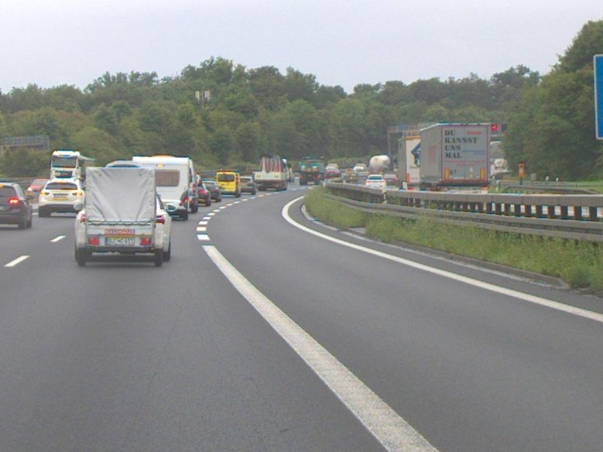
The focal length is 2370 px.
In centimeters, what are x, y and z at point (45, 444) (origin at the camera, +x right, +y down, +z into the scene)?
(-148, 125, 1366)

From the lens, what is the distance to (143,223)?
41.6 meters

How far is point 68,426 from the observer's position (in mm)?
14968

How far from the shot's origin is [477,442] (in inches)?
560

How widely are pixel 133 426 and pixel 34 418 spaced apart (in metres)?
0.93

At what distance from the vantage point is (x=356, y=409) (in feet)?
52.3

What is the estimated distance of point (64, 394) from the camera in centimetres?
1689

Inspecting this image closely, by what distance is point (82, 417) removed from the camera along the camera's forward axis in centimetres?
1525

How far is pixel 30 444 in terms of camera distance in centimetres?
1382

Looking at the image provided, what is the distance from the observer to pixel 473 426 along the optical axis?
14.9 metres

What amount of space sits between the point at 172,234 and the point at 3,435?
27.5 metres

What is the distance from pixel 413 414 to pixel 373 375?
3.35 m

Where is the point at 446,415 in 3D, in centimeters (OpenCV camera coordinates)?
(94, 123, 1552)

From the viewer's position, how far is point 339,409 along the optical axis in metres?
16.2

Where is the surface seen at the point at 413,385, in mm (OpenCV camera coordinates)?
(838, 1191, 17826)

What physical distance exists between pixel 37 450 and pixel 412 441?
7.42 ft
